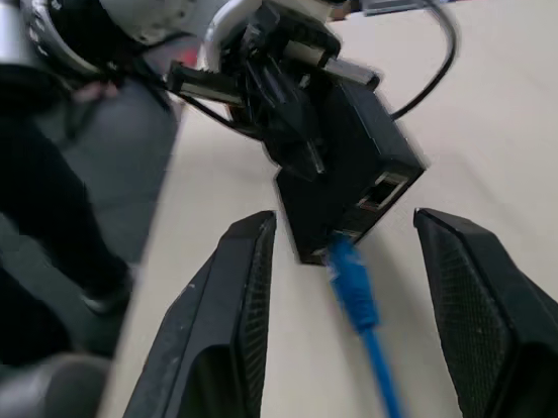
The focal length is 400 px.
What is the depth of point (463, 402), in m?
0.072
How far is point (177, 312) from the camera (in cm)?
6.4
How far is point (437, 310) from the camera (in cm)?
8.8
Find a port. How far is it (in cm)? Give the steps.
Pixel: (381, 194)
Endpoints: (368, 209), (396, 174)
Size in pixels = sqrt((396 - 368)^2 + (209 - 174)^2) = 45 px
Physical size ≈ 1.6 cm
Depth = focal length * physical size / size in pixels = 400 * 1.6 / 45 = 14.2 cm
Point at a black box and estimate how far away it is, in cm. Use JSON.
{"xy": [372, 164], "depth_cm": 14.1}
